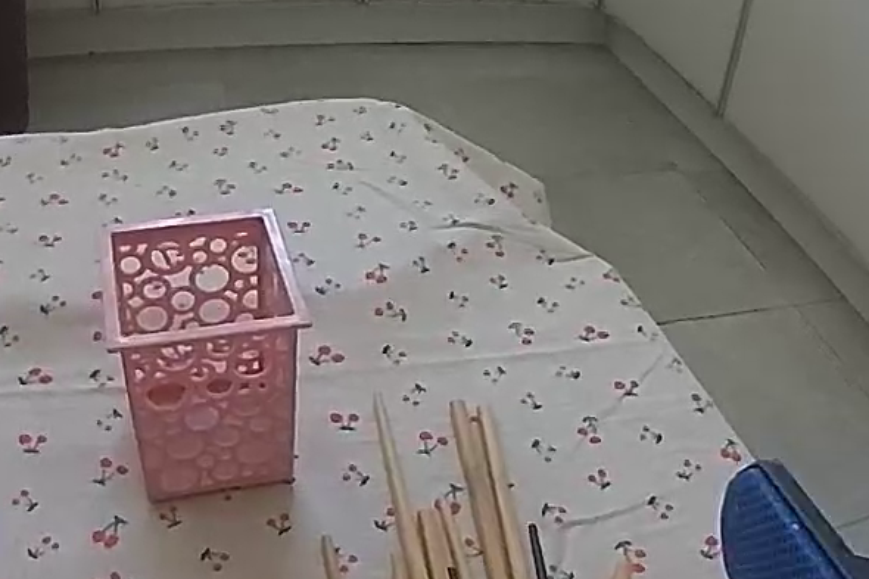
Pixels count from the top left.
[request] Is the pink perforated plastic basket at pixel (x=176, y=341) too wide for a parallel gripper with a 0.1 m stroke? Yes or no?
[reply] No
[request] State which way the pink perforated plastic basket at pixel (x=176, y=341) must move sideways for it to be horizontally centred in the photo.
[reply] Right
